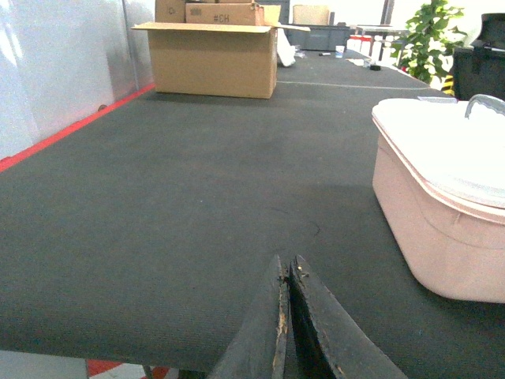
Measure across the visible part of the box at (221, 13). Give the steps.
Actual span ~ 27.1 cm
Edge pixels: (186, 13), (263, 13)
Span in the image = 263 - 186 = 77 px
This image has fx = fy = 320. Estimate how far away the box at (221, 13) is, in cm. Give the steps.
Distance = focal length * actual span / span in the image = 320 * 27.1 / 77 = 112.6 cm
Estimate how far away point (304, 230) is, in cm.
49.2
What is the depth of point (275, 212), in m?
0.536
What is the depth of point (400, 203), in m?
0.436
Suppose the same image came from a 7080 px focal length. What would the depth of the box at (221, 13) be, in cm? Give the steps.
Distance = focal length * actual span / span in the image = 7080 * 27.1 / 77 = 2491.8 cm
